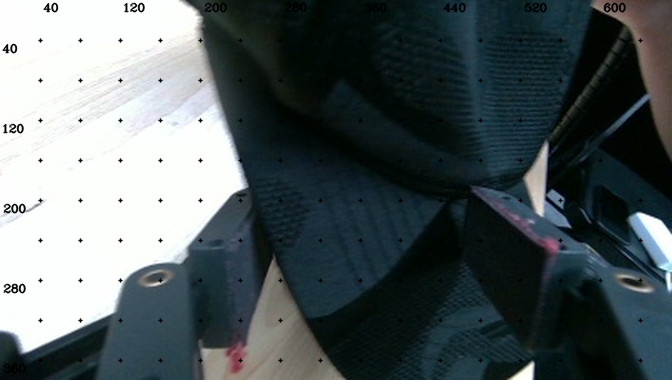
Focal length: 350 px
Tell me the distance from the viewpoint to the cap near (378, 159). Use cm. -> 10.7 cm
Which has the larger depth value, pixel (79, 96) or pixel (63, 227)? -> pixel (79, 96)
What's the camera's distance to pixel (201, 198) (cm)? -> 17.7 cm
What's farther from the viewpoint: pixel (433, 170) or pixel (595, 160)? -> pixel (595, 160)
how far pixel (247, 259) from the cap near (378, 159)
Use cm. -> 4.9 cm
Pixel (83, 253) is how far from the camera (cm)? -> 14.3 cm
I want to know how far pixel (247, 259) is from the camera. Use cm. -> 8.3 cm
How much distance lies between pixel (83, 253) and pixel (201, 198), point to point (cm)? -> 5.4 cm
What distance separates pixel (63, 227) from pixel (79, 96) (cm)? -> 7.5 cm
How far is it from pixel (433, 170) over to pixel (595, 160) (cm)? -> 98.7 cm
